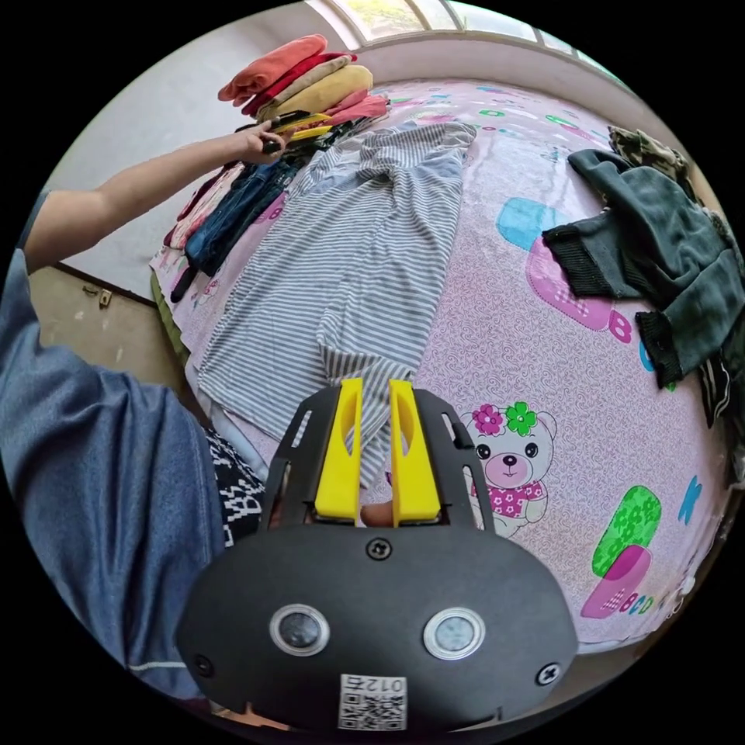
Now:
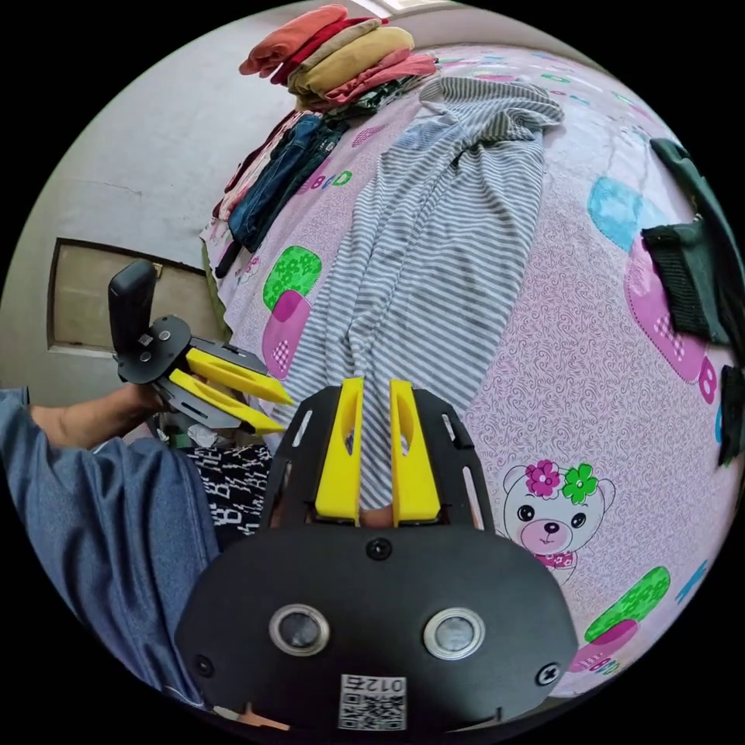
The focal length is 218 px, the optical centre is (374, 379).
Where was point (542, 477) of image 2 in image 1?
[486, 418]
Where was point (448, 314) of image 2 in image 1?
[391, 310]
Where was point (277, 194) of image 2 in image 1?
[237, 222]
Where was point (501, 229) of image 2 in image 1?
[426, 246]
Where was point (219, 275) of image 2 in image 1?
[173, 299]
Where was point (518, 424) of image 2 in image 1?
[457, 381]
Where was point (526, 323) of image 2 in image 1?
[451, 310]
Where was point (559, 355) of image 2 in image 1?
[479, 328]
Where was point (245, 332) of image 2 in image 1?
[206, 349]
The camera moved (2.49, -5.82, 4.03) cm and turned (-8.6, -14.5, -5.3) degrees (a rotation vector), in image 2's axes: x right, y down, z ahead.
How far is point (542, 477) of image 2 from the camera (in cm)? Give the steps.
In image 1: (486, 418)
Lens distortion: too large to triangulate
Estimated depth: about 14.3 cm
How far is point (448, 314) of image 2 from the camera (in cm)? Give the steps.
In image 1: (391, 310)
Lens distortion: small
Corrected for the turn = (391, 310) rotated by (8.6, 14.5, 5.3) degrees = (461, 271)
Shift in y = 271 - 314 = -43 px
Pixels from centre = 271 - 379 = -108 px
Depth = (focal length * move down - pixels from centre * move ahead) / shift = (218 * (-5.82) - (-108) * 4.03) / (-43) = (-1268.76 - (-435.24)) / (-43) = -833.52 / (-43) = 19.4 cm
